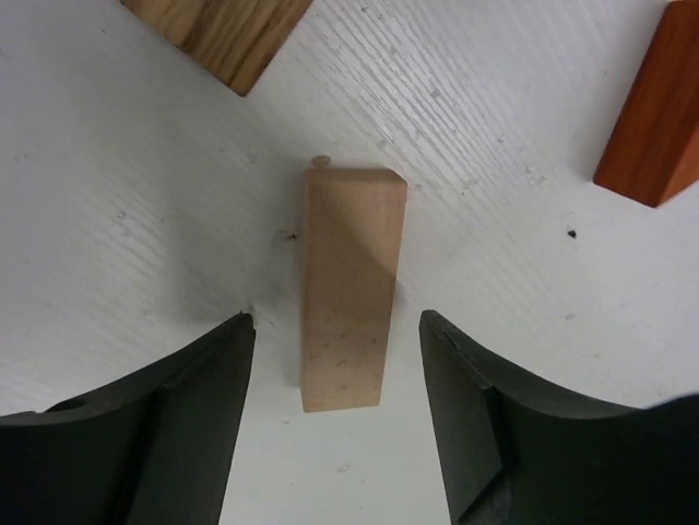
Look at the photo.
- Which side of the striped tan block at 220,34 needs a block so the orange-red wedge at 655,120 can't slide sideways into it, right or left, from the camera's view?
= right
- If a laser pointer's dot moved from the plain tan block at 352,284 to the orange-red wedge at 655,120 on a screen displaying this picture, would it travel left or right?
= right
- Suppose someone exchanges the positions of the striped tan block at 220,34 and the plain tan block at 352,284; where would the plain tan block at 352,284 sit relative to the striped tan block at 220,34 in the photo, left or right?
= left
